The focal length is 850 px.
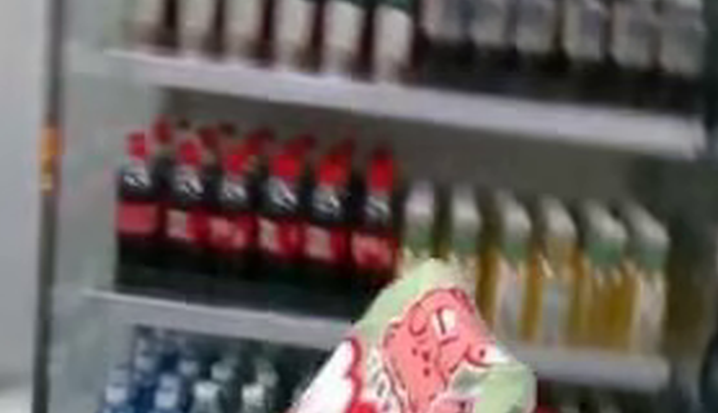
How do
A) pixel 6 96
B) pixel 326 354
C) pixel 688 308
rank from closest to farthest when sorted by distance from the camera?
pixel 688 308
pixel 326 354
pixel 6 96

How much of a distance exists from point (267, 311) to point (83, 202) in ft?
1.094

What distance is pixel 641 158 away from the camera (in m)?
1.505

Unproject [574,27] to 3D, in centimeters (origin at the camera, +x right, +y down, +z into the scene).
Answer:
(32.2, -26.5, 124.9)

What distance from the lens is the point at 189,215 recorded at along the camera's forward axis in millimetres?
1299

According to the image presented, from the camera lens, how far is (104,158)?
137.9 cm

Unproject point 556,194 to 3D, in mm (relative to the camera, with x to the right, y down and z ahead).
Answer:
(365, -21, 1541)

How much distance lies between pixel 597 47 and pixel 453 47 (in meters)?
0.216

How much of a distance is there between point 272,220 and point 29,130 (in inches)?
34.22

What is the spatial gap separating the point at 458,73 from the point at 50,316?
0.687m

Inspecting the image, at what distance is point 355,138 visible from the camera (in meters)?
1.547

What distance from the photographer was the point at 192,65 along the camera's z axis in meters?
1.270

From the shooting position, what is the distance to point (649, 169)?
58.11 inches

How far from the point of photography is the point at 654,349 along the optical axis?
1.271m

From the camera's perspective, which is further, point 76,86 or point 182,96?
point 182,96

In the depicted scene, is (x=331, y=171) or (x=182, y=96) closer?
(x=331, y=171)

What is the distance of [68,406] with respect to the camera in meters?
1.391

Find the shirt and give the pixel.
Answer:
(386, 388)
